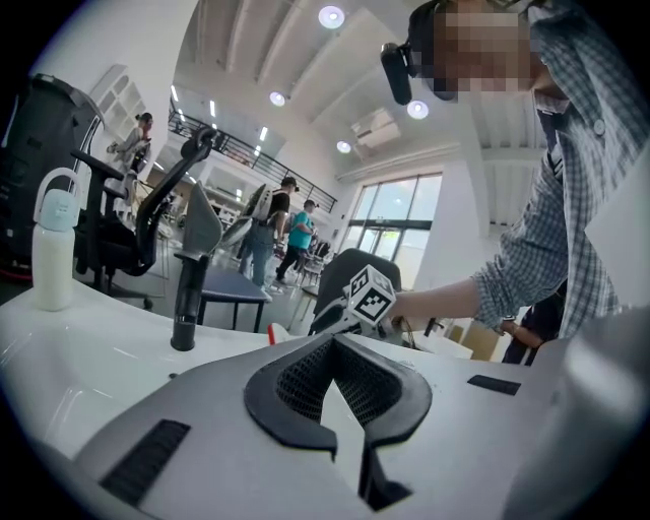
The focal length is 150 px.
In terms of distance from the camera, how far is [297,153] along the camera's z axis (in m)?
4.911

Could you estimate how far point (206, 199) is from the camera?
44.0 cm

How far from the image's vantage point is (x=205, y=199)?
1.435 ft

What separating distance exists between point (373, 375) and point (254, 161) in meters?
5.921

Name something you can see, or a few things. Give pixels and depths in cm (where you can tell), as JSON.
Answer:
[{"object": "white bottle", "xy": [54, 255]}, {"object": "black tap", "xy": [188, 275], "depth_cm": 18.2}]

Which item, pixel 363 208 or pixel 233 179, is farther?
pixel 363 208

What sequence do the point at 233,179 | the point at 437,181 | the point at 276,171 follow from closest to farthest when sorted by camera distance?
the point at 437,181
the point at 233,179
the point at 276,171

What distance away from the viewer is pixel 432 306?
10.26 inches

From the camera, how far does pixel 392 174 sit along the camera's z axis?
4.530m

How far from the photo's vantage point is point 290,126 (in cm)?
435.4

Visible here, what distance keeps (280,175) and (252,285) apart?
17.245 feet

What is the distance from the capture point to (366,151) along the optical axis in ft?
16.380

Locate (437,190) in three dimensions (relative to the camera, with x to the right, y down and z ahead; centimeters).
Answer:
(298.2, -187.2, 350.5)

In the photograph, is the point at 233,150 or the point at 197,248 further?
the point at 233,150

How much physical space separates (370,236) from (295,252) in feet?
9.923

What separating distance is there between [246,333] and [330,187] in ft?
21.128

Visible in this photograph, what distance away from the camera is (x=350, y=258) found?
0.730 meters

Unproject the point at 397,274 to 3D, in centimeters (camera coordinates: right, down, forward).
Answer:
(32.8, 7.7, 69.2)
